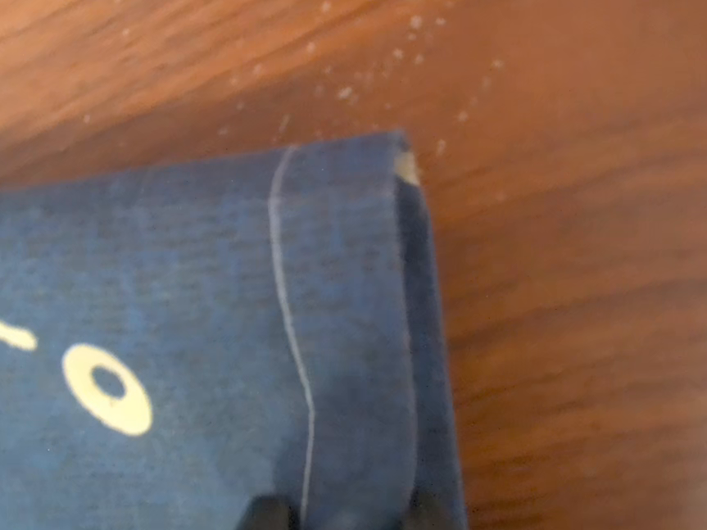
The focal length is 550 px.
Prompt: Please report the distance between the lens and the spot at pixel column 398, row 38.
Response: Estimated at 0.096 metres.

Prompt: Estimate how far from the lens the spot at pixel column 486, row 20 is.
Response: Maybe 0.093 metres.

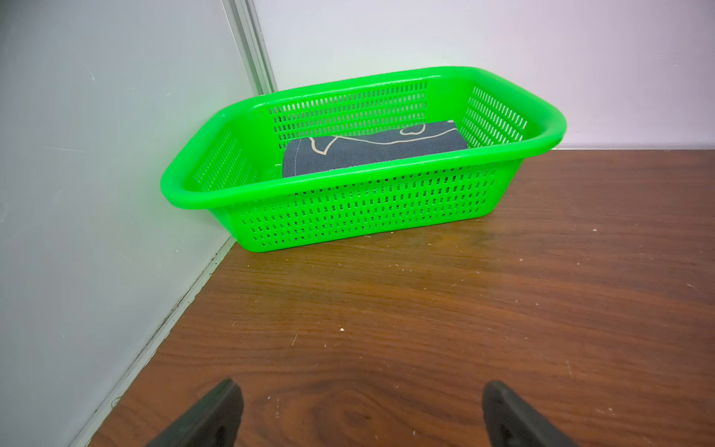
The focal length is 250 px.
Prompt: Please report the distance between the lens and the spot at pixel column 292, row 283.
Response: Estimated at 0.244 metres.

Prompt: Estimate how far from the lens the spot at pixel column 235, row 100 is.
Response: Maybe 0.380 metres.

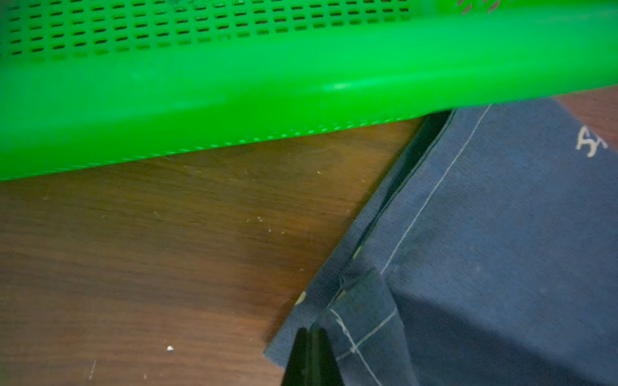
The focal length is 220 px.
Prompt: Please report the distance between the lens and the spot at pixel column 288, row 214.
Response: Estimated at 0.130 metres.

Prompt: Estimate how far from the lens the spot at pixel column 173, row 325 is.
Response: Maybe 0.121 metres.

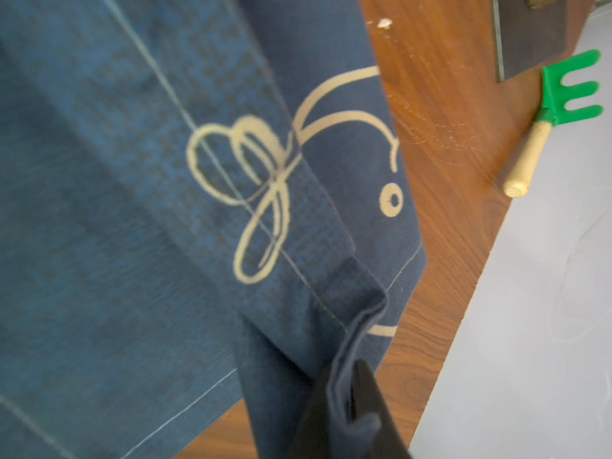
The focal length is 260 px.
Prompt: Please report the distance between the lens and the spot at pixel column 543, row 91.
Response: Estimated at 0.298 metres.

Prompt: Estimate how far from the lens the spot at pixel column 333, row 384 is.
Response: Maybe 0.077 metres.

